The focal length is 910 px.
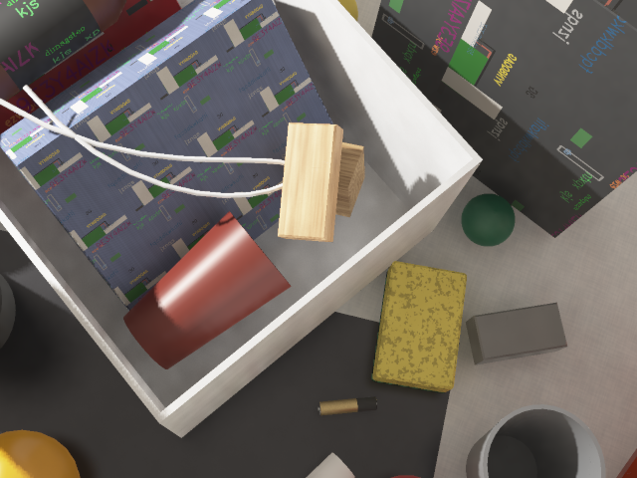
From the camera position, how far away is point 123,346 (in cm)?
70.6

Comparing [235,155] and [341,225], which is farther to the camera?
[341,225]

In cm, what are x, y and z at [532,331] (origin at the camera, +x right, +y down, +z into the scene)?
(16.5, 7.1, 70.3)

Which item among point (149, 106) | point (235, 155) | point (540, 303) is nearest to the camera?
point (149, 106)

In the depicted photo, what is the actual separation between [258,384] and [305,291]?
0.082 meters

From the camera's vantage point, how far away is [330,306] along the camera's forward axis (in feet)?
2.201

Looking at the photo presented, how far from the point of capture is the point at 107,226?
2.049 feet

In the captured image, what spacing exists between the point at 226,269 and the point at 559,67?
25.2cm

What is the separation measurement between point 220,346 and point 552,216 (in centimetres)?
28.3

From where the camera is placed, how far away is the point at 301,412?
705 mm

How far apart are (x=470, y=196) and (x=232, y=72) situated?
0.241 meters

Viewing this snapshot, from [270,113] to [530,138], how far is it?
0.615ft

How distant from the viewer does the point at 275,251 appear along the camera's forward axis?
2.408ft

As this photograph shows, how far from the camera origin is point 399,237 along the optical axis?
61.7cm

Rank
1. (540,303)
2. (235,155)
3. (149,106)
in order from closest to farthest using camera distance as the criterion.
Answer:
1. (149,106)
2. (235,155)
3. (540,303)

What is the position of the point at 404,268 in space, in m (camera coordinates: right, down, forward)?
(0.067, 0.023, 0.707)

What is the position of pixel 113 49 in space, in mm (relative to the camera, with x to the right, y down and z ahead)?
(-152, -141, 678)

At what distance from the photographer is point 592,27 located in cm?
50.9

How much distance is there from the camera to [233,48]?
624mm

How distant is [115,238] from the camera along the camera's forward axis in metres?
0.631

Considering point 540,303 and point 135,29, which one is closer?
point 135,29

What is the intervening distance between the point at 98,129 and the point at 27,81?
2.48 inches
